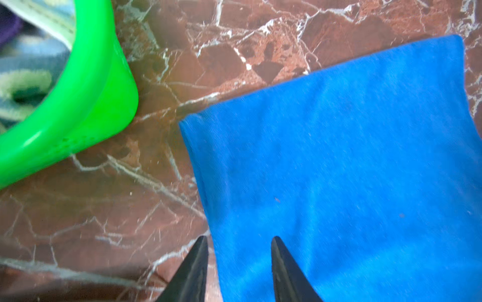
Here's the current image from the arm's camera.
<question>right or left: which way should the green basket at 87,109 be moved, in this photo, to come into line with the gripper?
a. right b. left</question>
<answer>a</answer>
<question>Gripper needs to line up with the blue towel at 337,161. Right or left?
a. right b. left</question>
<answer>a</answer>
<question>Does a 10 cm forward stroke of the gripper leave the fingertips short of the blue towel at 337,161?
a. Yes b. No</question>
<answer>b</answer>
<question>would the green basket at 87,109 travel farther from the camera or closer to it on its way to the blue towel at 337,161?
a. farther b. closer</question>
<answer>a</answer>
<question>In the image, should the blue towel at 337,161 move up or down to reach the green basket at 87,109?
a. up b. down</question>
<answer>a</answer>
